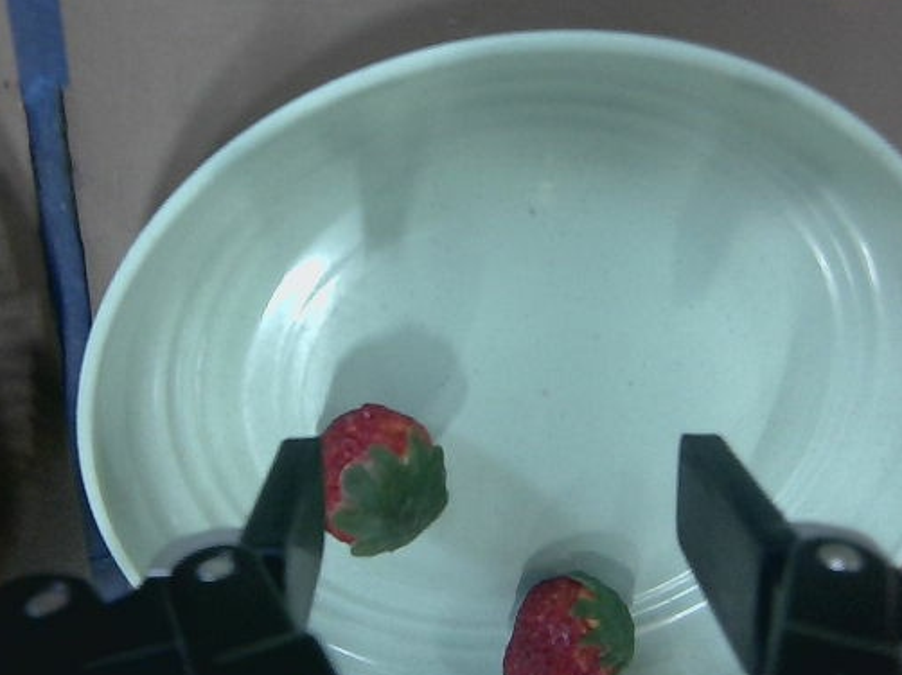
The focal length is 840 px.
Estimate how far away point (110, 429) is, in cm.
18.0
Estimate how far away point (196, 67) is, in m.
0.163
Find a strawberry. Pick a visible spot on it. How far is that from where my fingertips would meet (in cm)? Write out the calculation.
Where the fingertips would meet: at (502, 472), depth ≈ 15.9 cm
Strawberry: at (385, 478), depth ≈ 18.6 cm
Forward = object depth - fingertip depth = 18.6 - 15.9 = 2.7 cm
Right of the fingertips ≈ -2.4 cm
Down from the fingertips ≈ 0.8 cm
Distance = sqrt(forward^2 + right^2 + down^2) = sqrt(2.7^2 + (-2.4)^2 + 0.8^2) = 3.7 cm
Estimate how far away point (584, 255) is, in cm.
18.1
